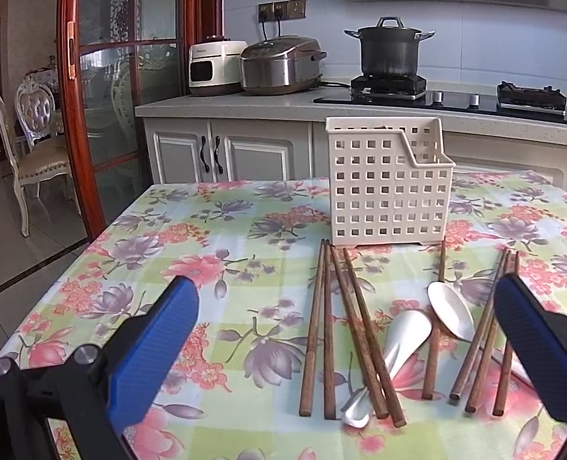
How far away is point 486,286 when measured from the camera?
13.16 inches

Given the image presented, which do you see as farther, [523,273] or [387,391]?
[523,273]

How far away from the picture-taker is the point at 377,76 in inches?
39.63

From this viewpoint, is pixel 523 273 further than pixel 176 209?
No

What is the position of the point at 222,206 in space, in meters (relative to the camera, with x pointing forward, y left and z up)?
(0.584, 0.101, 0.037)

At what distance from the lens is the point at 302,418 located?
0.234 meters

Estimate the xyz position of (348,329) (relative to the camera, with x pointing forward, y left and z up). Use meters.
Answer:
(0.312, -0.056, -0.091)

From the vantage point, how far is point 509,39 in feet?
3.259

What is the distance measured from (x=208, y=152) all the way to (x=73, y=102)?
0.601 meters

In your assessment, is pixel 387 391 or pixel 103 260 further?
pixel 103 260

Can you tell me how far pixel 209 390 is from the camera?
261mm

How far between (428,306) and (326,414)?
0.156 m

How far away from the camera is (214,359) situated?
29.1cm

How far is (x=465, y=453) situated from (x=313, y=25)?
5.197 feet

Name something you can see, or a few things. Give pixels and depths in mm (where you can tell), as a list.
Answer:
- wood-framed glass door (76, 29)
- flowered cloth (209, 238): 487 mm
- cream perforated utensil basket (387, 187): 392 mm
- dark pot (389, 50): 947 mm

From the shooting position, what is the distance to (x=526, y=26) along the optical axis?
3.065 feet

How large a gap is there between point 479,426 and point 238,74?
1.404 m

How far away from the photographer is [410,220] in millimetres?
409
